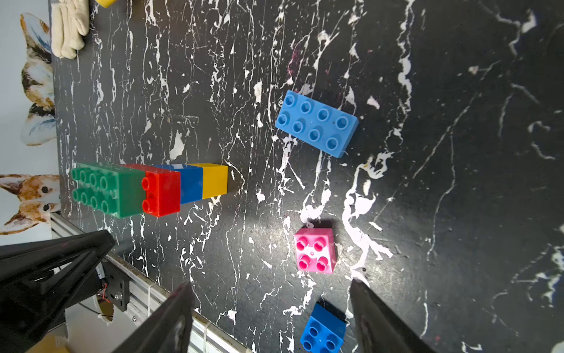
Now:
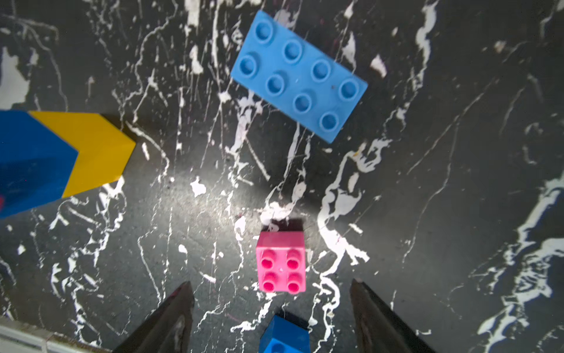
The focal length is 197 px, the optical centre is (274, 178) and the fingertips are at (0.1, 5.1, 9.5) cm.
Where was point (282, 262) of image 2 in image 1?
[311, 245]
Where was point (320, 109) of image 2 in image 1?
[325, 136]
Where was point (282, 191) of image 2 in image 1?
[314, 196]
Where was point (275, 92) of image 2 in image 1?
[298, 131]
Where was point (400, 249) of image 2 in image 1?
[421, 247]
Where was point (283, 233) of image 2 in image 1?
[317, 229]
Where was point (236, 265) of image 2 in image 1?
[285, 255]
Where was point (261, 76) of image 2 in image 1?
[290, 123]
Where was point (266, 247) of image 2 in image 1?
[301, 235]
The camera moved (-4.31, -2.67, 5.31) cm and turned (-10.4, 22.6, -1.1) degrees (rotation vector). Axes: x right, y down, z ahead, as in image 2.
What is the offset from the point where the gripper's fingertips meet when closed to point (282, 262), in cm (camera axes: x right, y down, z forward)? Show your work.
Same point in image 1: (311, 245)
Lens distortion: small
Without the rotation = (311, 245) rotated by (10.4, -22.6, 1.1) degrees = (231, 207)
Parallax in y = 207 - 262 = -55 px
Pixels from centre = 207 - 178 = 29 px
Depth = (focal length * move down - pixels from centre * move ahead) / parallax = (197 * (-2.67) - 29 * 5.31) / (-55) = (-525.99 - 153.99) / (-55) = -679.98 / (-55) = 12.4 cm
Right of the camera: about 0.5 cm
Down from the camera: about 4.9 cm
From the fingertips = (right, down, depth) - fingertips = (0.5, 4.9, 12.4) - (0.1, 5.1, 9.5) = (0.4, -0.2, 2.9) cm
Between the fingers? no
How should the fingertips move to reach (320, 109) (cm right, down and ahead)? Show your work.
Same point in image 1: (325, 136)
Lens distortion: small
Without the rotation = (325, 136) rotated by (10.4, -22.6, 1.1) degrees = (248, 98)
Parallax in x = 248 - 320 = -72 px
Pixels from centre = 248 - 274 = -26 px
Depth = (focal length * move right - pixels from centre * move ahead) / parallax = (197 * (-4.31) - (-26) * 5.31) / (-72) = (-849.07 - (-138.06)) / (-72) = -711.01 / (-72) = 9.9 cm
Right of the camera: about 2.3 cm
Down from the camera: about -3.2 cm
From the fingertips = (right, down, depth) - fingertips = (2.3, -3.2, 9.9) - (0.1, 5.1, 9.5) = (2.2, -8.3, 0.4) cm
Between the fingers? no
